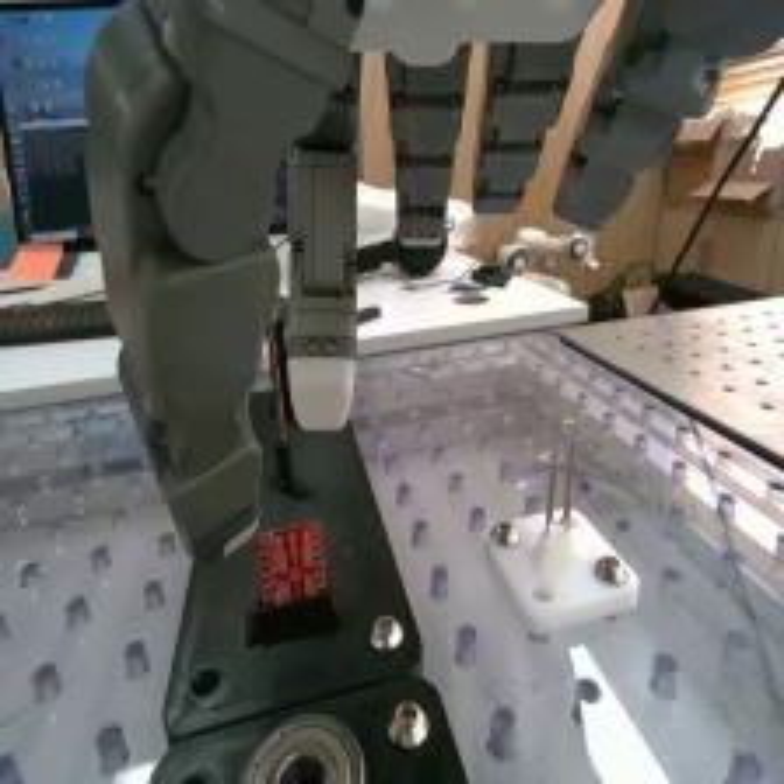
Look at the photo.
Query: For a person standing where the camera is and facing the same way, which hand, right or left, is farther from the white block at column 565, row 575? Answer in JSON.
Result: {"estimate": "left"}
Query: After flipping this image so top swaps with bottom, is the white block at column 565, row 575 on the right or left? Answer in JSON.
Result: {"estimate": "right"}
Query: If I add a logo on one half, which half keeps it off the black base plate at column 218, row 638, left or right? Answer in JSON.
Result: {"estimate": "right"}
